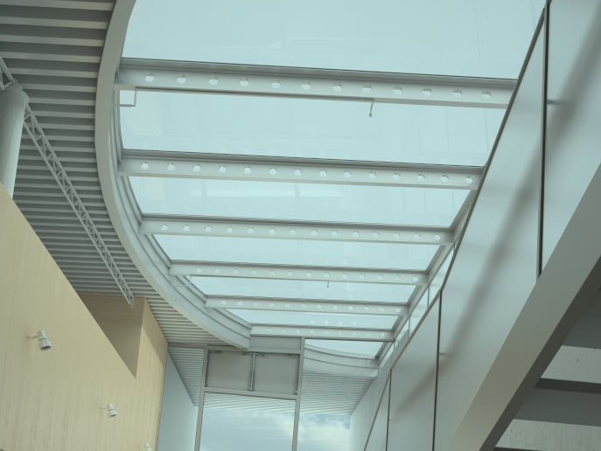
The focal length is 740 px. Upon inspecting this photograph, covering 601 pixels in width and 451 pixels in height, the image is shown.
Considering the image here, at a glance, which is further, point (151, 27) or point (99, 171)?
point (99, 171)

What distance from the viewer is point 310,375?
15.4m

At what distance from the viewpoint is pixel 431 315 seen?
4.02 m

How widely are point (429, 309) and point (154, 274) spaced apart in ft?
27.3

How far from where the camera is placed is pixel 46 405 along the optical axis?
7591 mm

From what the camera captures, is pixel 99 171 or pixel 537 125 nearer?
pixel 537 125

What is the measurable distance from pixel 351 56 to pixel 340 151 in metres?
1.71

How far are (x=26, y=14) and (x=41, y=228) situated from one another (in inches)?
167

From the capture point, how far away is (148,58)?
793 cm

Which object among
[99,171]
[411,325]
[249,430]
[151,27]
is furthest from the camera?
[249,430]

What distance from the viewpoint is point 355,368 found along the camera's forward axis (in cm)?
1556

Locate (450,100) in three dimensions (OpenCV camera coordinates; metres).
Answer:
(1.49, -1.18, 8.05)

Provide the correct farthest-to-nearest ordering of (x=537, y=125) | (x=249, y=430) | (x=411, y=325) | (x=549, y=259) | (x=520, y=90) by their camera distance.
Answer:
(x=249, y=430) → (x=411, y=325) → (x=520, y=90) → (x=537, y=125) → (x=549, y=259)

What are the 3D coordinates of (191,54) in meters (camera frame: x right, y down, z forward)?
(-1.01, -1.51, 7.85)

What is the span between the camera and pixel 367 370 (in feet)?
51.0

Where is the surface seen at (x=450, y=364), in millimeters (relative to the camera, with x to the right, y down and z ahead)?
(694, 614, 3397)

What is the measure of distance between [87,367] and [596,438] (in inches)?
246

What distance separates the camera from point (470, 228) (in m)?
3.42

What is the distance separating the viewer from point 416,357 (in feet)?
14.1

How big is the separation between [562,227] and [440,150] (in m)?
7.18

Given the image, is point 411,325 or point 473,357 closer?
point 473,357

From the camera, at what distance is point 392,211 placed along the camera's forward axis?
10.8 meters

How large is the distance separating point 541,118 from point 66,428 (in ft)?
23.3
